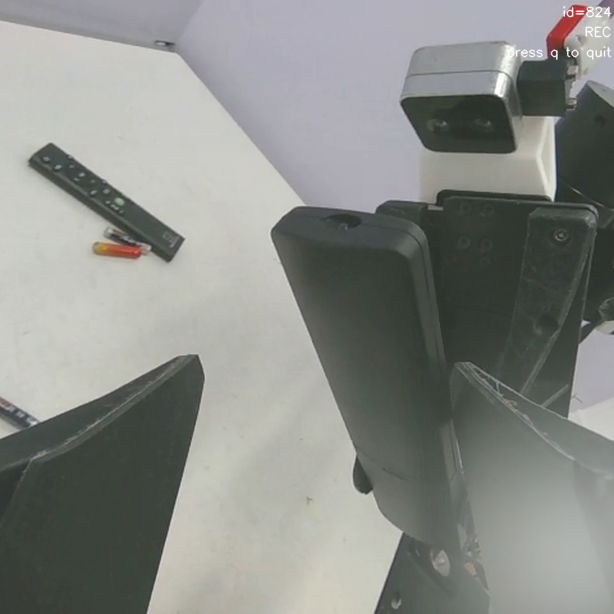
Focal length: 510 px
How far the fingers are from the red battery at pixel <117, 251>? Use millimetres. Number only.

373

